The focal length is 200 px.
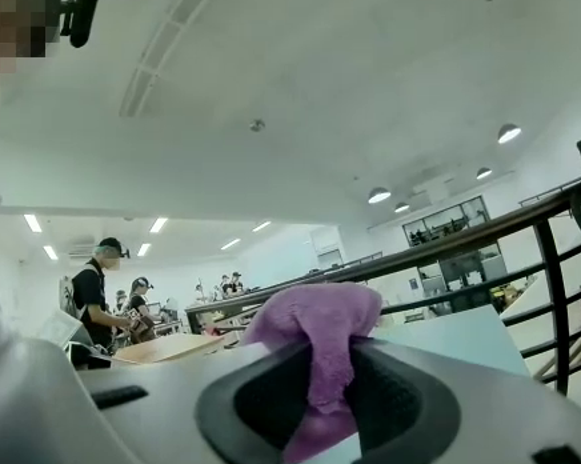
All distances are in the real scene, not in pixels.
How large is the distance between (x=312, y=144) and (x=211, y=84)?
212.2 centimetres

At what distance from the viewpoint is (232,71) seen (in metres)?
2.179

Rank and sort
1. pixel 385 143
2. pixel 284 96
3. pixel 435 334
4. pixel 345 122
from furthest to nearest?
pixel 385 143
pixel 345 122
pixel 284 96
pixel 435 334

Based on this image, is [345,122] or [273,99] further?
[345,122]

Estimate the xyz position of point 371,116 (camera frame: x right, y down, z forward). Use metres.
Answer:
(1.421, -2.159, 3.208)

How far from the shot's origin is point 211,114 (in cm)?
271.5

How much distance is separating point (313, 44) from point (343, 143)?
2109 mm

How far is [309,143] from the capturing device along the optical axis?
12.209 ft

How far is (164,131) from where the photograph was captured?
8.130 ft

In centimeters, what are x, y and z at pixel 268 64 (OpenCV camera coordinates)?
(-37.2, -215.0, 219.3)

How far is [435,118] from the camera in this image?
123.62 inches

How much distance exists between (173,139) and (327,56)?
235.9cm

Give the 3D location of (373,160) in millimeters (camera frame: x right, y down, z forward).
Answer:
(1983, -1760, 4447)

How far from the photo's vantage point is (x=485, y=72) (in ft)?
6.139

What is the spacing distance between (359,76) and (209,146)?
2492 millimetres

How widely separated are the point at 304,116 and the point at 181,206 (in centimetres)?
234.3

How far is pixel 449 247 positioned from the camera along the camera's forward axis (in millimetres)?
625

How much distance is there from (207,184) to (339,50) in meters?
2.600

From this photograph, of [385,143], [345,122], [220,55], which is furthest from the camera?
[385,143]

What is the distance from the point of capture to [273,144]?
3619mm

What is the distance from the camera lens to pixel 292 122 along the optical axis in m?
3.189

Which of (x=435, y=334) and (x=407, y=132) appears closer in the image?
(x=435, y=334)

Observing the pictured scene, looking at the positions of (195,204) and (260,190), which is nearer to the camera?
(195,204)
